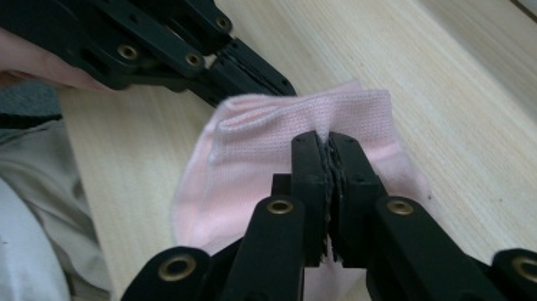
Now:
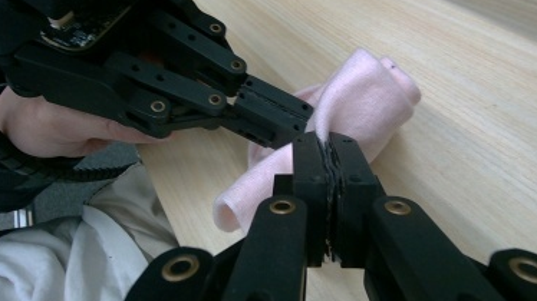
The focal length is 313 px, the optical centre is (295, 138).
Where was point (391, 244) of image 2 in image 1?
on the gripper
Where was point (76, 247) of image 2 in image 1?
out of view
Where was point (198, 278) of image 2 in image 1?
on the gripper
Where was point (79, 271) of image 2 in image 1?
out of view
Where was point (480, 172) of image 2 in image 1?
hidden
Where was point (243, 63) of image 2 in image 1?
moved
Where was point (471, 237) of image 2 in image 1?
out of view
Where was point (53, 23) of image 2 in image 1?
out of view
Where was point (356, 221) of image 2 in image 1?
on the gripper
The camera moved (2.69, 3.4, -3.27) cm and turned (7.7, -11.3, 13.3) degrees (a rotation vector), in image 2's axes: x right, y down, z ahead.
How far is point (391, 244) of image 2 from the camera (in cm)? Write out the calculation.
In image 1: it moves with the camera, so can't triangulate
Estimated depth ≈ 5.9 cm
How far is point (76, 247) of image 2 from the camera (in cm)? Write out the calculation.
In image 1: out of view, so can't triangulate
Estimated depth ≈ 24.7 cm
